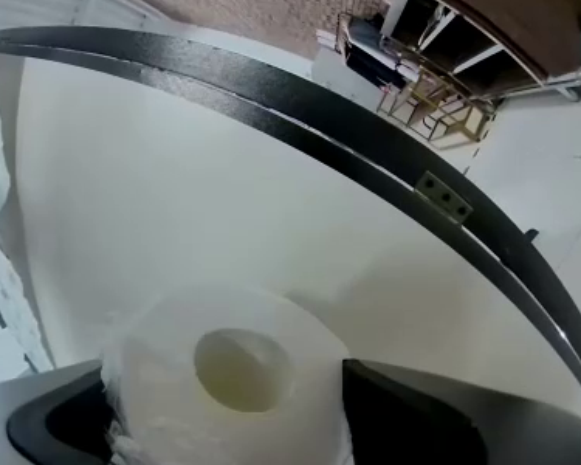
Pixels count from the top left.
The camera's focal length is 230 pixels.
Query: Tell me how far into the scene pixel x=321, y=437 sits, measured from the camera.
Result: 8.2 cm.
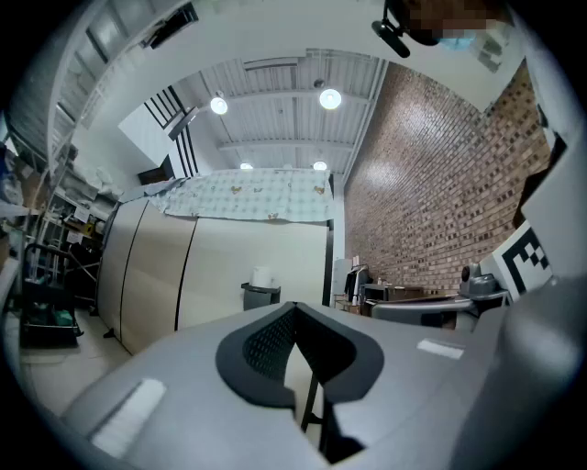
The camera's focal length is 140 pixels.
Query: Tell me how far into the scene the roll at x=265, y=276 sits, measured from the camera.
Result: 68.0 cm.
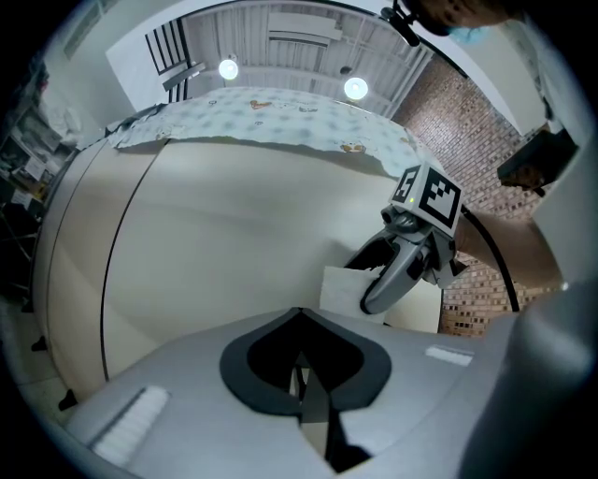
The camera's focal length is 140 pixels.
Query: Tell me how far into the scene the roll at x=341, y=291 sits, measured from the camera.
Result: 15.8 cm.
